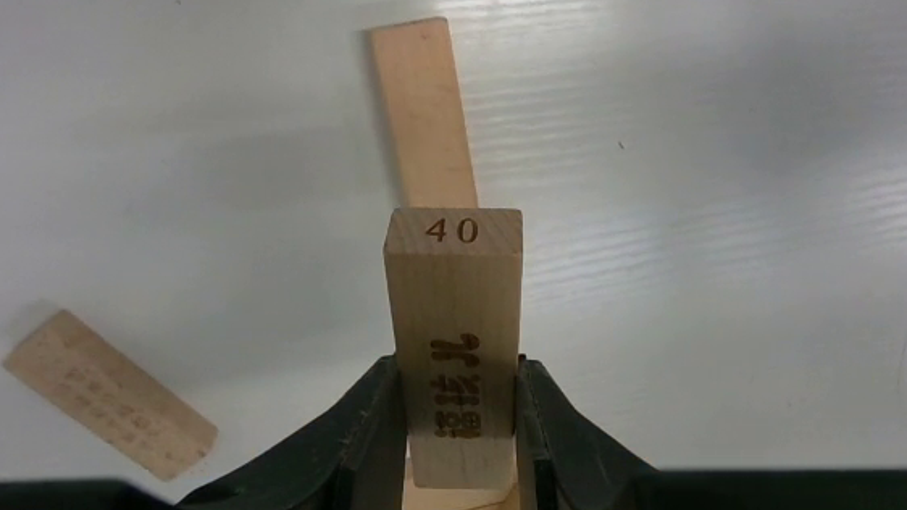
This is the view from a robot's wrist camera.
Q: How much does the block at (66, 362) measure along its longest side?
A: Roughly 74 millimetres
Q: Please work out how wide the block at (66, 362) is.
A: Roughly 28 millimetres
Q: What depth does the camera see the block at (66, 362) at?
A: Roughly 223 millimetres
